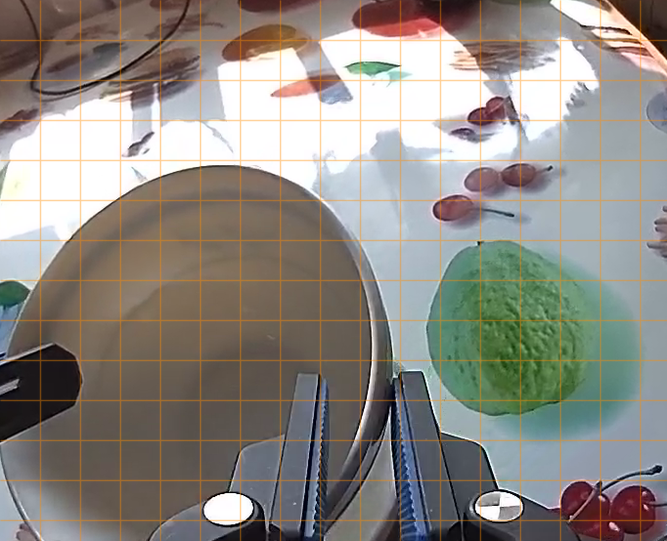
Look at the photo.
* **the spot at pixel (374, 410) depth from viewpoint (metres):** 0.114
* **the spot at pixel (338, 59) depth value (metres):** 0.426
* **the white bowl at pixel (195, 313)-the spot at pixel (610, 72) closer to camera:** white bowl at pixel (195, 313)
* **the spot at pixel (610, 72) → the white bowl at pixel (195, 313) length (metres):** 0.312
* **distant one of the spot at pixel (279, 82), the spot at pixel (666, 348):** spot at pixel (279, 82)
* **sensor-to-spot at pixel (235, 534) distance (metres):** 0.075
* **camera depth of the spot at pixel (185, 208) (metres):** 0.165
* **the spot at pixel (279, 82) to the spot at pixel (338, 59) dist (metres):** 0.048
